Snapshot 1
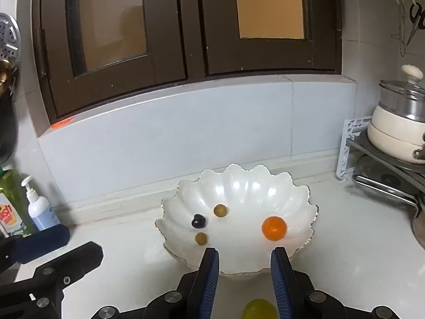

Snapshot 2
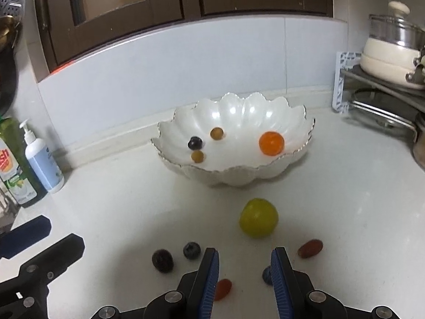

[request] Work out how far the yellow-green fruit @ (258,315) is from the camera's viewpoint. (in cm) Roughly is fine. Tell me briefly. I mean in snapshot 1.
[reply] From the lens, the yellow-green fruit @ (258,315) is about 26 centimetres away.
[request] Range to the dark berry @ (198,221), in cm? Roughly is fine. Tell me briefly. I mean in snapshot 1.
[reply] The z-distance from the camera to the dark berry @ (198,221) is 43 centimetres.
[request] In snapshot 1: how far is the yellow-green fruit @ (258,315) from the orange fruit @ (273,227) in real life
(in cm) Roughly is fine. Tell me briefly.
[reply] Straight-line distance, the orange fruit @ (273,227) to the yellow-green fruit @ (258,315): 17 centimetres.
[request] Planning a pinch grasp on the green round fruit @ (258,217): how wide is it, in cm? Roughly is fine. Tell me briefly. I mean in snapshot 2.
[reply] The real-world width of the green round fruit @ (258,217) is close to 4 centimetres.
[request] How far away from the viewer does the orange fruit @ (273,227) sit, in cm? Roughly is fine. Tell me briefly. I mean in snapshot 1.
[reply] From the lens, the orange fruit @ (273,227) is about 39 centimetres away.
